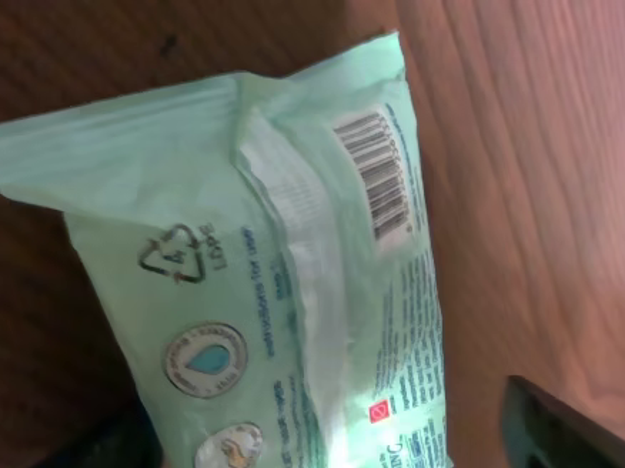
Question: You're trying to reach the green packet. Move left or right?
Answer: left

Question: Teleop check: in the wrist view, should I jog up or down to line up with the green packet, and how far in centimeters?
Answer: 5.1 centimetres up

